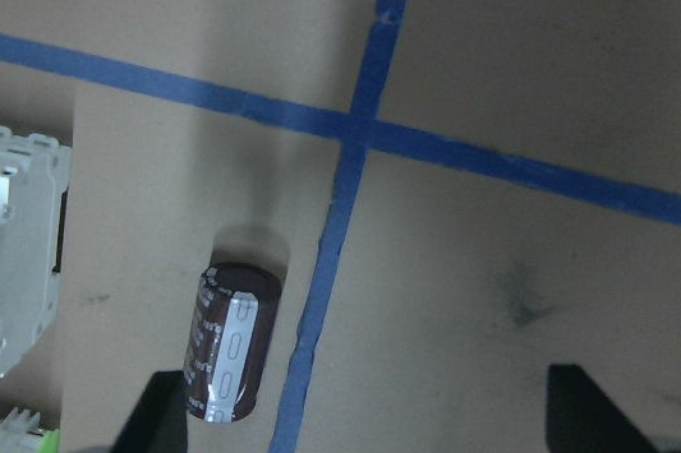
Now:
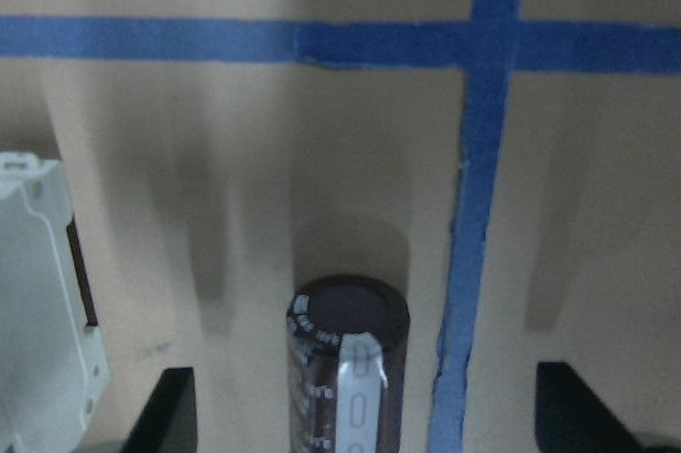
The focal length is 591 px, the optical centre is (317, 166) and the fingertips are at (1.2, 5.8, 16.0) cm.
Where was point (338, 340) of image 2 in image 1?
[232, 293]
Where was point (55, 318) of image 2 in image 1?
[40, 253]
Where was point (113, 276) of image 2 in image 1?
[80, 237]
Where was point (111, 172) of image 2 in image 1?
[101, 164]
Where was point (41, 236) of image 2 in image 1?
[48, 193]
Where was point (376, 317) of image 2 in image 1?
[259, 286]
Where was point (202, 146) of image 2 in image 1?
[167, 158]
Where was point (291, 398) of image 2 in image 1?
[190, 338]
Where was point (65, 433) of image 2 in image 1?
[23, 336]
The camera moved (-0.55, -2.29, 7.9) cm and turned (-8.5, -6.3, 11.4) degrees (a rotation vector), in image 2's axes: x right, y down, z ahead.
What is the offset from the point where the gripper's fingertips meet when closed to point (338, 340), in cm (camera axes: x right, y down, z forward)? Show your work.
Match in image 1: (232, 293)
Lens distortion: small
With the camera's turn undone = (232, 293) rotated by (8.5, 6.3, -11.4) degrees = (316, 211)
Shift in y = 211 - 340 = -129 px
Pixels from centre = 211 - 166 = 45 px
Depth = (focal length * move down - pixels from centre * move ahead) / shift = (591 * (-2.29) - 45 * 7.9) / (-129) = (-1353.39 - 355.5) / (-129) = -1708.89 / (-129) = 13.2 cm
Right of the camera = (x - centre x) * depth / focal length = (338 - 317) * 13.2 / 591 = 0.5 cm
Down from the camera = (y - centre y) * depth / focal length = (340 - 166) * 13.2 / 591 = 3.9 cm
Offset = (right, down, depth) - fingertips = (0.5, 3.9, 13.2) - (1.2, 5.8, 16.0) = (-0.7, -1.9, -2.8) cm
Between the fingers? no
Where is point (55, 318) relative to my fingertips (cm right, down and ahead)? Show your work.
Match in image 1: (40, 253)
Lens distortion: small
With the camera's turn undone = (40, 253) rotated by (8.5, 6.3, -11.4) degrees = (132, 207)
Shift in y = 207 - 318 = -111 px
Pixels from centre = 207 - 166 = 41 px
Depth = (focal length * move down - pixels from centre * move ahead) / shift = (591 * (-2.29) - 41 * 7.9) / (-111) = (-1353.39 - 323.9) / (-111) = -1677.29 / (-111) = 15.1 cm
Right of the camera = (x - centre x) * depth / focal length = (55 - 317) * 15.1 / 591 = -6.7 cm
Down from the camera = (y - centre y) * depth / focal length = (318 - 166) * 15.1 / 591 = 3.9 cm
Offset = (right, down, depth) - fingertips = (-6.7, 3.9, 15.1) - (1.2, 5.8, 16.0) = (-7.9, -1.9, -0.9) cm
Between the fingers? no
